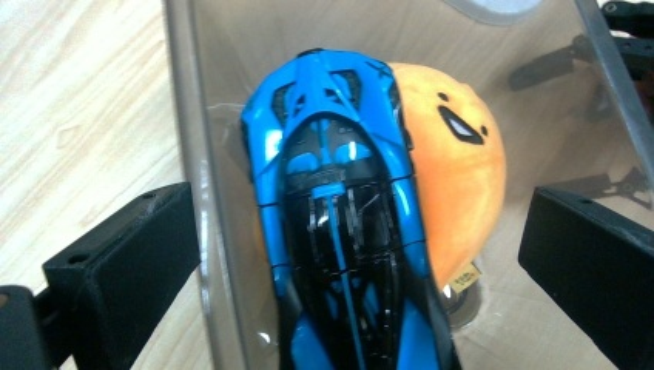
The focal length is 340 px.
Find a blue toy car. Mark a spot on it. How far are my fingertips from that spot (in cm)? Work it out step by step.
Where the fingertips would meet: at (355, 207), depth: about 11.4 cm
Blue toy car: at (364, 319), depth: about 11.5 cm
Forward = object depth - fingertip depth = 11.5 - 11.4 = 0.1 cm
Right of the fingertips: about 0.3 cm
Down from the fingertips: about 3.9 cm
Total distance = sqrt(forward^2 + right^2 + down^2) = sqrt(0.1^2 + 0.3^2 + 3.9^2) = 3.9 cm
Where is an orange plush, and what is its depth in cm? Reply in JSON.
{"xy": [457, 153], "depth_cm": 15.4}
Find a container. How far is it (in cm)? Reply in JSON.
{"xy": [573, 122], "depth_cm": 25.9}
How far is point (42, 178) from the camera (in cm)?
24.1
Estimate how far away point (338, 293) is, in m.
0.12
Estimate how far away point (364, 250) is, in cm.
11.8
